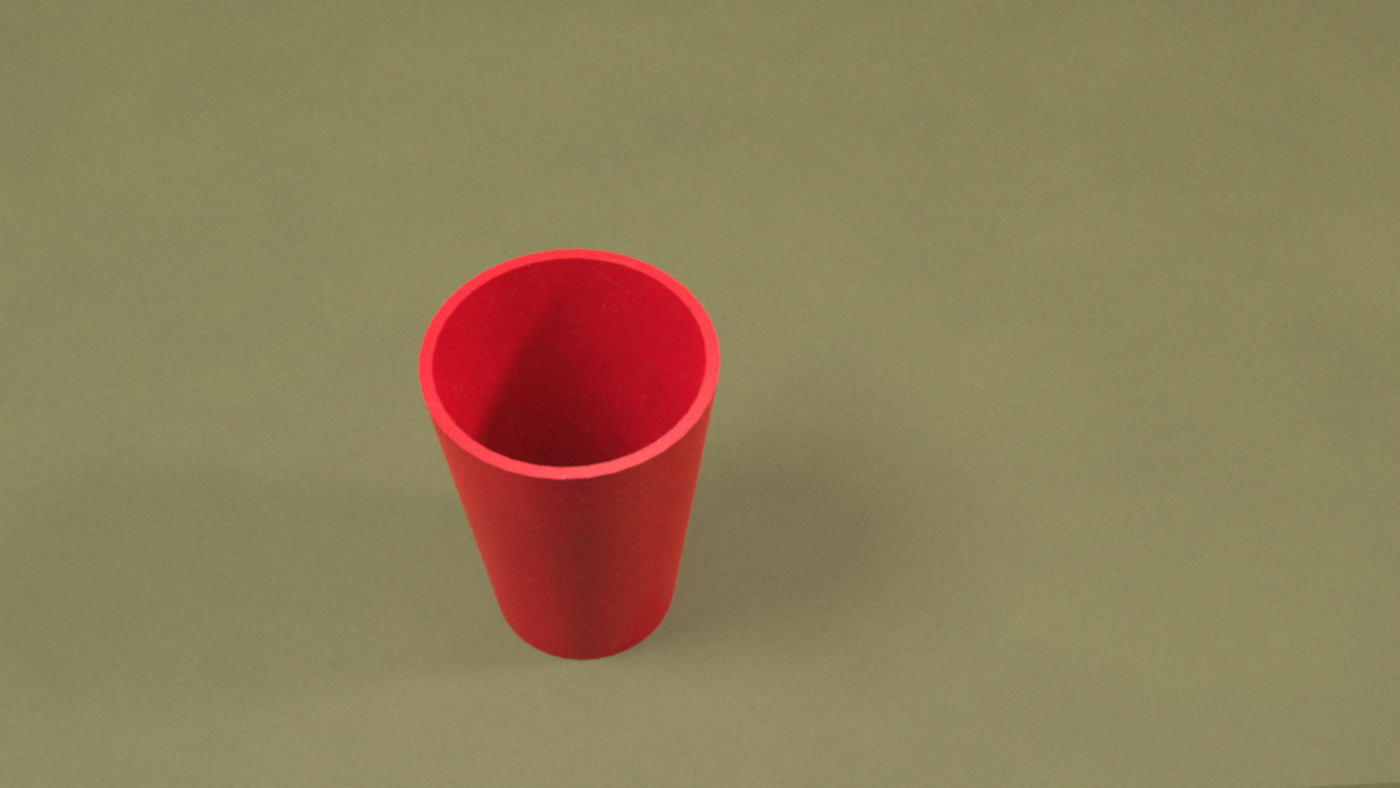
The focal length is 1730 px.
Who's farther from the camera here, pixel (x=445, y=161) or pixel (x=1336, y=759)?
pixel (x=445, y=161)
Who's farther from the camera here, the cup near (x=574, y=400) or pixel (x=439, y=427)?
the cup near (x=574, y=400)
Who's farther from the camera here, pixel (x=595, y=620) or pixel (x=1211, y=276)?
pixel (x=1211, y=276)
